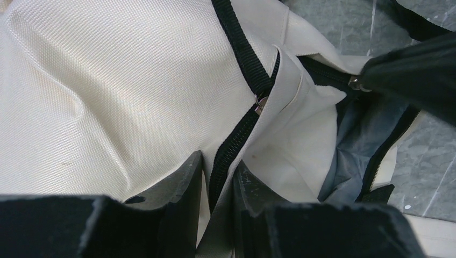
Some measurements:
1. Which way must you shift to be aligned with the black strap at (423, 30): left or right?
Right
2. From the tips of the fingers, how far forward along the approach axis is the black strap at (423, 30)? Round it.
7 inches
